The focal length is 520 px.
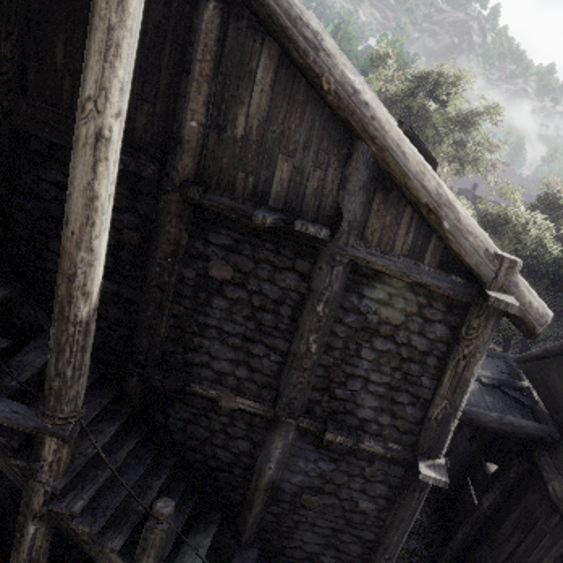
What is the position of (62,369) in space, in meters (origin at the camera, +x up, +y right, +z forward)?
(-1.06, -2.45, 6.18)

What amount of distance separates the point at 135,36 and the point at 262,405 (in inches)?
204

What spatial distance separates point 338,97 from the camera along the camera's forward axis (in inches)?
281

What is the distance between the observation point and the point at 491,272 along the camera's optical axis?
7.23 metres

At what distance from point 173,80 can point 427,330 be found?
4.89 meters

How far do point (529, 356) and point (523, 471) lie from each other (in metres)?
3.58

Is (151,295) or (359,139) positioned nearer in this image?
(359,139)

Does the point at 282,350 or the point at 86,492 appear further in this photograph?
the point at 282,350

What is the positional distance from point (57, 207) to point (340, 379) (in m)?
4.82

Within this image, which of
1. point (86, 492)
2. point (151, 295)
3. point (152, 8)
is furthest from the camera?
point (151, 295)

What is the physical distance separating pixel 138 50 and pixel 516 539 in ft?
34.6

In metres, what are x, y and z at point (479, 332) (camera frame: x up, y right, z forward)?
(-0.77, 2.97, 7.39)

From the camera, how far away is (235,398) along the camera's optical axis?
8.30 meters

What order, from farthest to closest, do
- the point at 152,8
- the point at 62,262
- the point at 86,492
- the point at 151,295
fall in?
1. the point at 151,295
2. the point at 152,8
3. the point at 86,492
4. the point at 62,262

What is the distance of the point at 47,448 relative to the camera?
644 cm

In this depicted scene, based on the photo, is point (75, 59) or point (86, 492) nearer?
point (86, 492)

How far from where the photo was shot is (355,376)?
7.98 m

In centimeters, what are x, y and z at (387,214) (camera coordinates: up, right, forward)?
(91, 154, 749)

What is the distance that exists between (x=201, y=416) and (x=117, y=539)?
7.64 feet

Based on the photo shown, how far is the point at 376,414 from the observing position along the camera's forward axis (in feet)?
26.5

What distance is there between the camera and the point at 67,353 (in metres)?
6.12

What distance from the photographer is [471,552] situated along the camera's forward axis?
1078 cm

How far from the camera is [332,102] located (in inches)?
283
